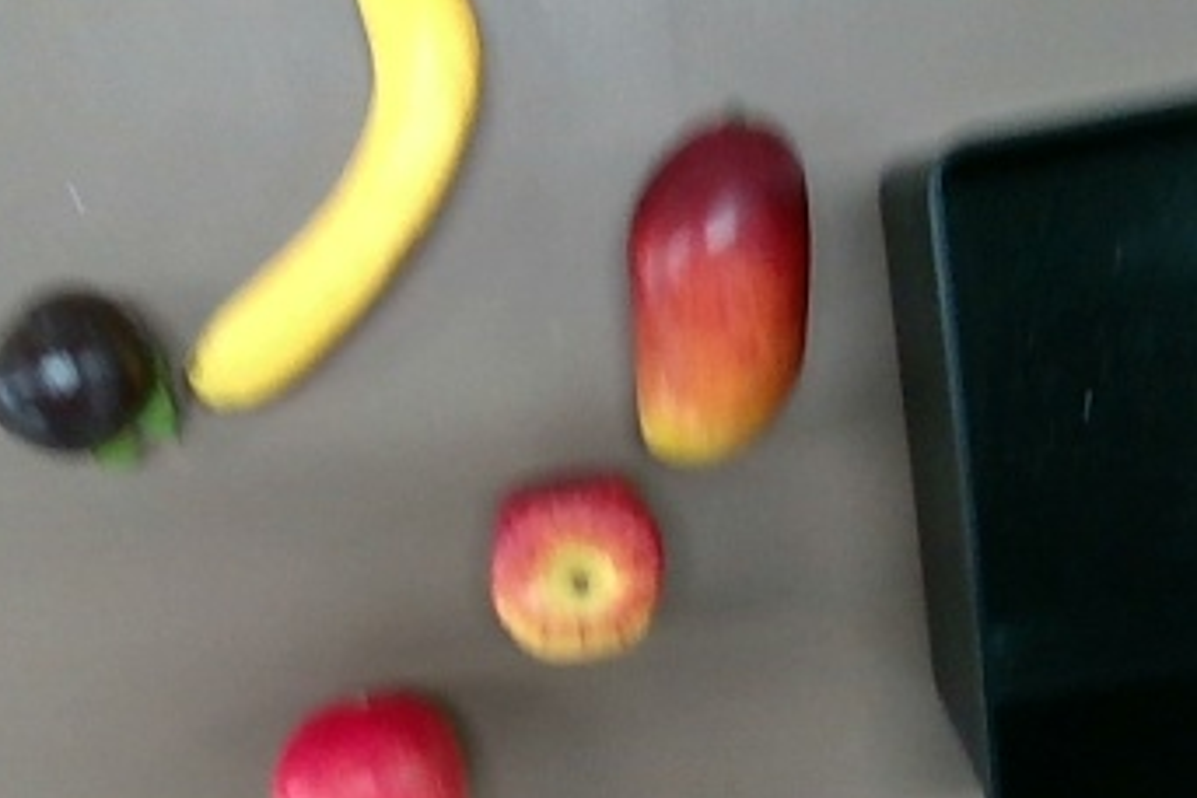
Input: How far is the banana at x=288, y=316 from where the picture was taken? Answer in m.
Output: 0.482 meters
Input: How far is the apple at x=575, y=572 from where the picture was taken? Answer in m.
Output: 0.480 meters
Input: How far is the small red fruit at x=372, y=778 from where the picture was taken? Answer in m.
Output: 0.503 meters
